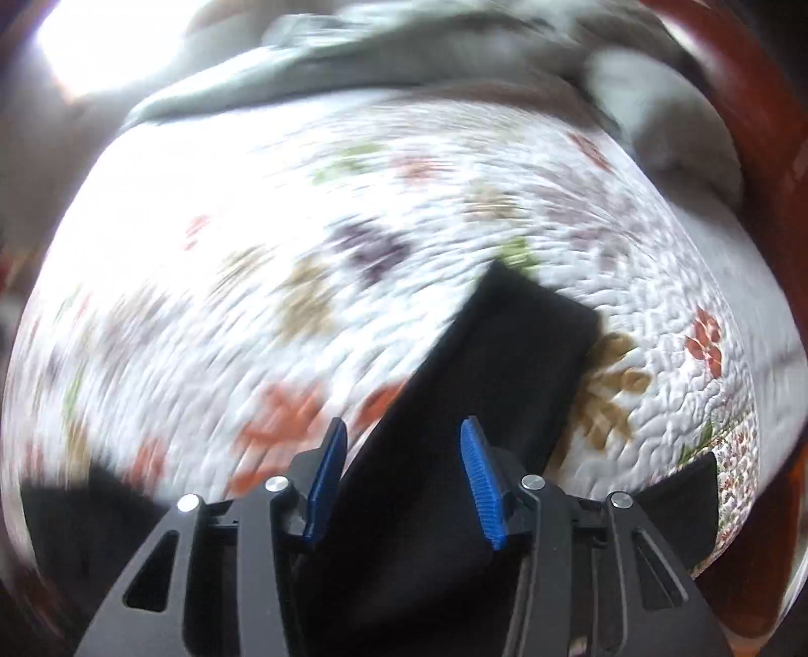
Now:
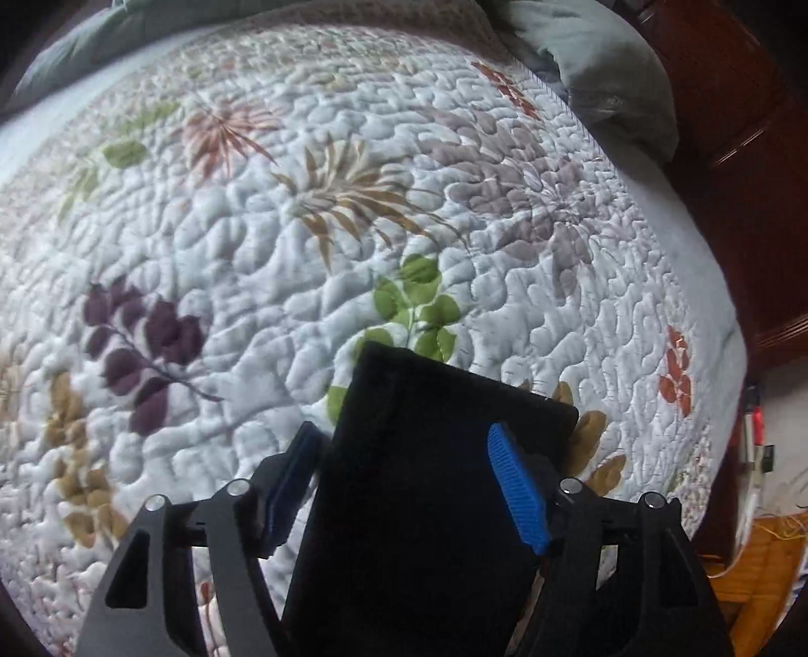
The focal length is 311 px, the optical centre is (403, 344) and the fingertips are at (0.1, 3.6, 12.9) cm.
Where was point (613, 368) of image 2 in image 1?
[642, 319]
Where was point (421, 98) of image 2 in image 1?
[529, 159]
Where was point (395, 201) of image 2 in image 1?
[510, 212]
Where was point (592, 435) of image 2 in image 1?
[620, 348]
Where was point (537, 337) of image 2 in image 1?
[582, 284]
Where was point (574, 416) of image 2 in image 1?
[602, 326]
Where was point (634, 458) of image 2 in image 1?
[659, 383]
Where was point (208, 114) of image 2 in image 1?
[402, 156]
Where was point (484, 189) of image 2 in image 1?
[563, 212]
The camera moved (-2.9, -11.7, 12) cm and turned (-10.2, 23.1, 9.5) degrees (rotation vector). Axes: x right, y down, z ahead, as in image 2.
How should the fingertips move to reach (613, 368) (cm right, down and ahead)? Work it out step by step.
In image 1: (642, 319)
Lens distortion: too large to triangulate
Depth ≈ 16.9 cm
Right of the camera ≈ 13.8 cm
Down from the camera ≈ 1.6 cm
Offset = (right, down, depth) − fingertips = (13.8, 1.6, 16.9) − (0.1, 3.6, 12.9) = (13.7, -2.0, 4.0) cm
Between the fingers? no
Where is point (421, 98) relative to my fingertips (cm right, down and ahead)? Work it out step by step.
In image 1: (529, 159)
Lens distortion: too large to triangulate
Depth ≈ 18.8 cm
Right of the camera ≈ 1.4 cm
Down from the camera ≈ -19.3 cm
Offset = (right, down, depth) − fingertips = (1.4, -19.3, 18.8) − (0.1, 3.6, 12.9) = (1.3, -22.9, 5.9) cm
Between the fingers? no
